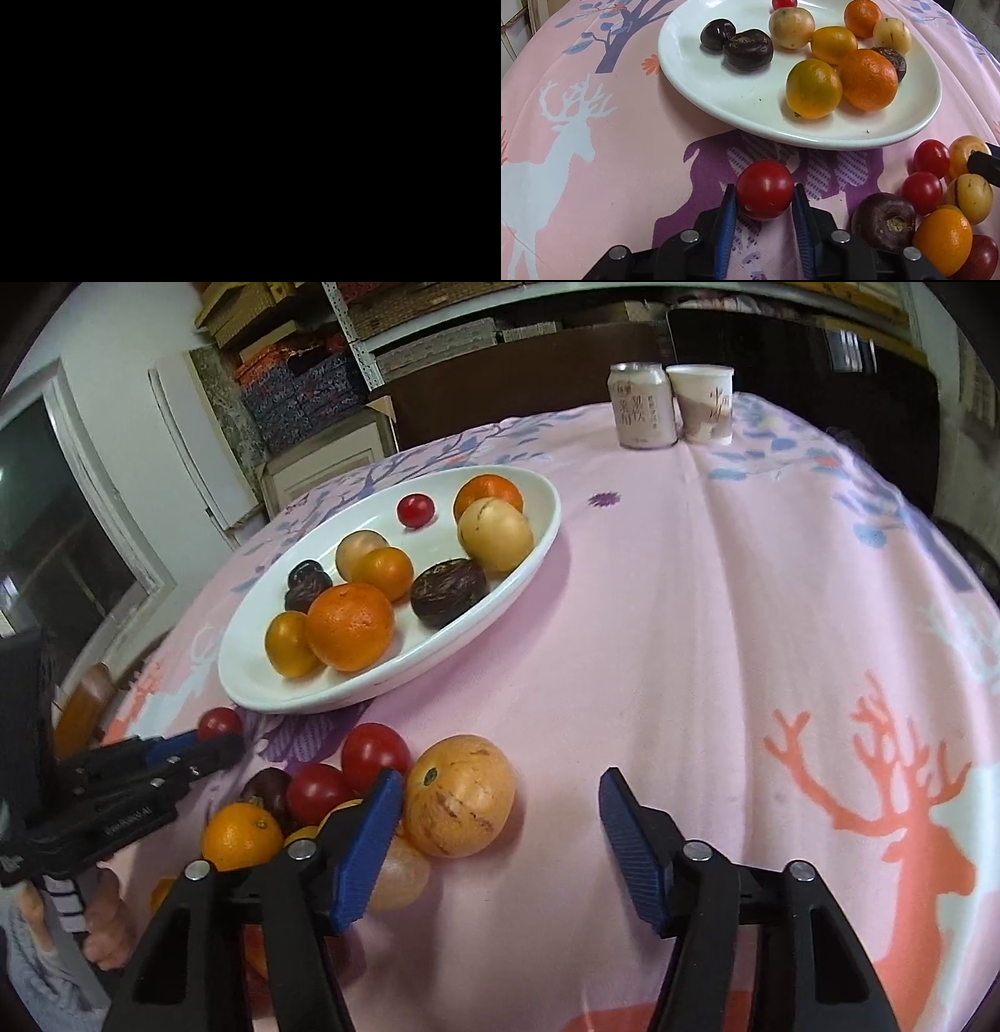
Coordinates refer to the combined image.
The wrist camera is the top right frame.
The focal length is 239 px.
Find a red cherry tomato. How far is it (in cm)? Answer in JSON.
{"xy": [765, 189], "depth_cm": 10.6}
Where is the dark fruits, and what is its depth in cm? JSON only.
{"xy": [736, 45], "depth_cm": 17.3}
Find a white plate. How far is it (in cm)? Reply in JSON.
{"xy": [710, 88], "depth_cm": 17.3}
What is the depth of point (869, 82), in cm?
14.2
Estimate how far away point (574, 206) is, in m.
0.12
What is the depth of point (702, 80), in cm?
17.5
